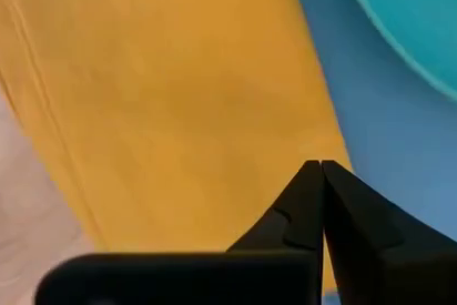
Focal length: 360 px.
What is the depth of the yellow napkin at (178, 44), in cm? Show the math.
Actual size ~ 12.8 cm
Endpoints: (8, 98), (299, 7)
Size in the image = sqrt((299 - 8)**2 + (98 - 7)**2) = 305 px
Depth = focal length * actual size / size in the image = 360 * 12.8 / 305 = 15.1 cm
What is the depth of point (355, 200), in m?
0.078
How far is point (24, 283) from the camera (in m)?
0.163
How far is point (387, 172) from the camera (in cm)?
18.7
